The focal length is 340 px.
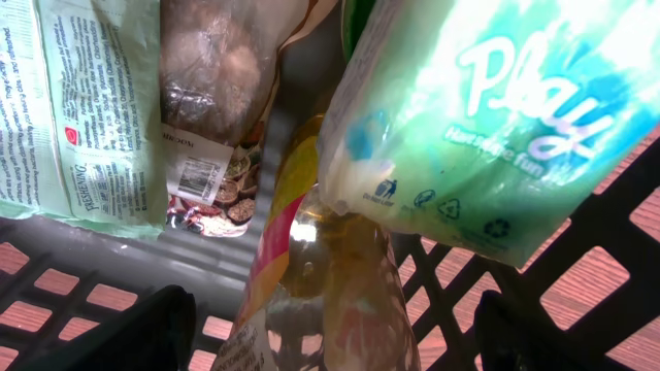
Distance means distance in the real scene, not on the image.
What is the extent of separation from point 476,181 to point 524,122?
0.013 metres

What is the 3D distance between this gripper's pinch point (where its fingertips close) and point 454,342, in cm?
7.5

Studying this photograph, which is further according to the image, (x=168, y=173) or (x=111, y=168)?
(x=168, y=173)

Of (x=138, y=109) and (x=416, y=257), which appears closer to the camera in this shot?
(x=138, y=109)

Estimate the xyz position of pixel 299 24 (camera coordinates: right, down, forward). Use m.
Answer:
(-0.013, -0.069, 0.143)

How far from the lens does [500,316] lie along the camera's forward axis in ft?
0.268

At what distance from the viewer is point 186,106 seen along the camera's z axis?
0.132 metres

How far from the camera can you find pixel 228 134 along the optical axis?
143mm

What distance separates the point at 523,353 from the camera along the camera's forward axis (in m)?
0.073

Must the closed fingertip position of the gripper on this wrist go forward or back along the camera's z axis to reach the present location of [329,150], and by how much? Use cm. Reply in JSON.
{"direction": "back", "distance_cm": 3.1}

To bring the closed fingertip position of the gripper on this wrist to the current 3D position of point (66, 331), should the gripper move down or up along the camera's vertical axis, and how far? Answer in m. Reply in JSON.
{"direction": "down", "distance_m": 0.046}

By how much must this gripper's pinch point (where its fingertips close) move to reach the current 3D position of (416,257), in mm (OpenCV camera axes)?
(47, 5, 86)

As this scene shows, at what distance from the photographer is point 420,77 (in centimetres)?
5.1

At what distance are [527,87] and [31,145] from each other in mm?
144

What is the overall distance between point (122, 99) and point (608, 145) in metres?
0.125

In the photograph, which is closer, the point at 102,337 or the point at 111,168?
the point at 102,337

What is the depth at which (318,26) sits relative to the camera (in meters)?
0.146

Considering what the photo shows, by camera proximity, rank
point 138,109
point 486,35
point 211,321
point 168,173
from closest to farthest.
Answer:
point 486,35 → point 138,109 → point 168,173 → point 211,321

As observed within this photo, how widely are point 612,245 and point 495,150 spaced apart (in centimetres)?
6.6

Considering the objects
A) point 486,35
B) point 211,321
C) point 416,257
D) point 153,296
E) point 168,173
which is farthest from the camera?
point 211,321

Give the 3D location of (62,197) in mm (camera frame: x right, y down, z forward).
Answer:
(-98, 4, 121)

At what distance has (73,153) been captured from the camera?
112 mm

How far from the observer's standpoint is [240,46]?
0.128 metres

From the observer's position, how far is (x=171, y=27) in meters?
0.116

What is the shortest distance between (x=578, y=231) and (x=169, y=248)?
215 mm

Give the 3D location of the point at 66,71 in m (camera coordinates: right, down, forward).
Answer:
(-0.079, -0.034, 0.099)

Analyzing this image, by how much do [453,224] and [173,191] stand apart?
136mm
